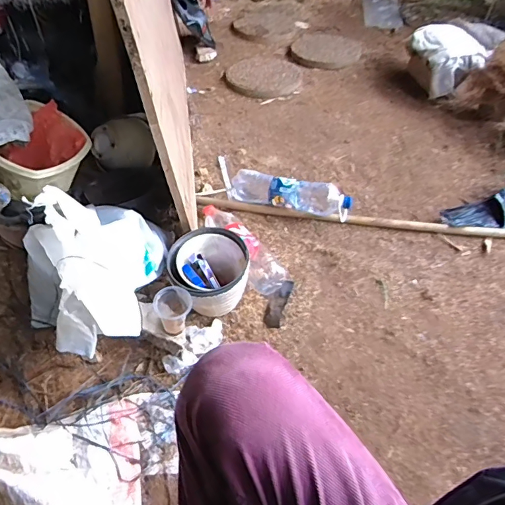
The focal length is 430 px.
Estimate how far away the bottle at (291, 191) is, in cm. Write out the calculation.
Endpoints: (231, 184), (353, 203)
Real span: about 34.2 cm
Span in the image = sqrt((353 - 231)^2 + (203 - 184)^2) = 123 px
Distance = focal length * real span / span in the image = 430 * 34.2 / 123 = 119.6 cm
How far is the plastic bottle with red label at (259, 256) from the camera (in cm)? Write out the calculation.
Endpoints: (208, 206), (279, 291)
Real span: about 27.8 cm
Span in the image = sqrt((279 - 208)^2 + (291 - 206)^2) = 111 px
Distance = focal length * real span / span in the image = 430 * 27.8 / 111 = 107.7 cm
